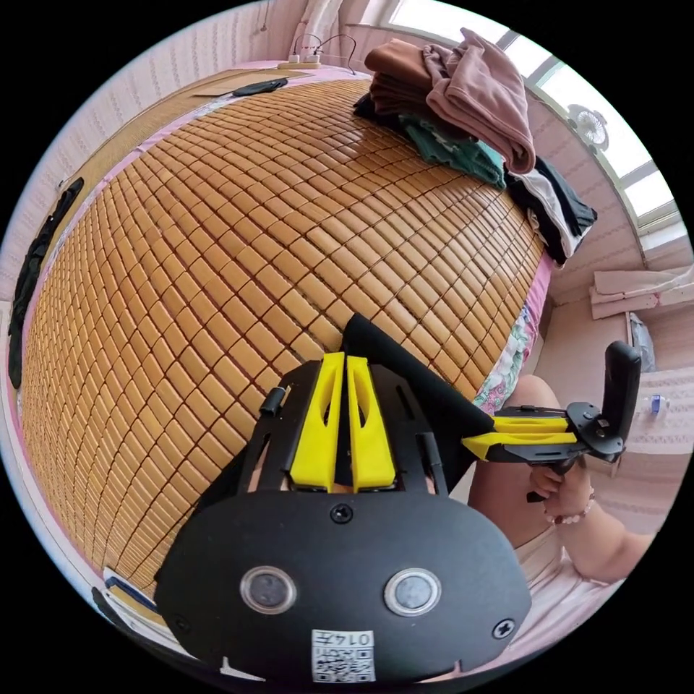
The camera depth at point column 350, row 343 is 16 cm.
